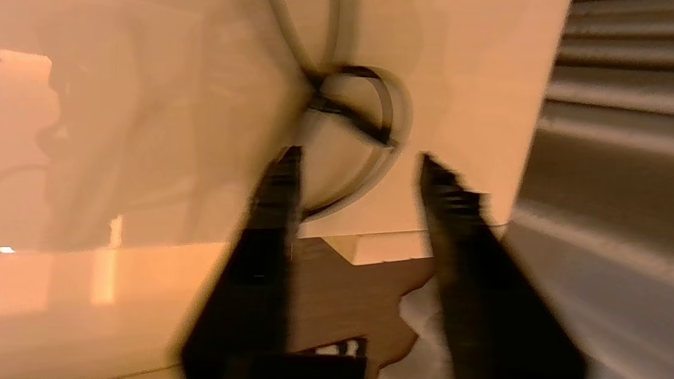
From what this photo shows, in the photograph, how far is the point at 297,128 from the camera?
16.1 centimetres

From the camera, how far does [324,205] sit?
186 mm

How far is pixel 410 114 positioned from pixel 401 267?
70.1 cm

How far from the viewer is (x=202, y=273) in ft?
0.912

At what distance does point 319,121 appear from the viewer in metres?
0.167

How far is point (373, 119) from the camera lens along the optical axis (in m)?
0.181

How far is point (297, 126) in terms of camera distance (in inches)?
6.34

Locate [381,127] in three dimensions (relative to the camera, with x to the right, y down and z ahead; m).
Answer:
(0.021, -0.029, 0.184)

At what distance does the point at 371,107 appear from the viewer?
177 mm

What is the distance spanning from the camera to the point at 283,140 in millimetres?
160

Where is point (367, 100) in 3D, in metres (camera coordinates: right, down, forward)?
(0.013, -0.039, 0.175)
